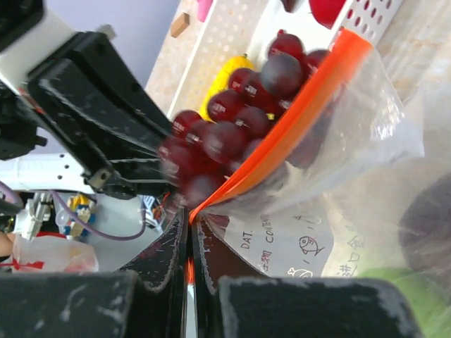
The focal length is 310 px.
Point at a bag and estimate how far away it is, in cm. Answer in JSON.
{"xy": [51, 253], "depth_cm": 75.1}
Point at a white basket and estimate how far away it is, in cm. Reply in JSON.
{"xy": [244, 24], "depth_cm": 44.2}
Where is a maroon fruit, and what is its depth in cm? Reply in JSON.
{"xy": [225, 105], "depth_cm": 17.2}
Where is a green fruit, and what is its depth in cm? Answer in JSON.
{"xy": [441, 324], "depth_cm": 24.3}
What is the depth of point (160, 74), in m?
0.678
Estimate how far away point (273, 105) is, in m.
0.168
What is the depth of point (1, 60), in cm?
17.4
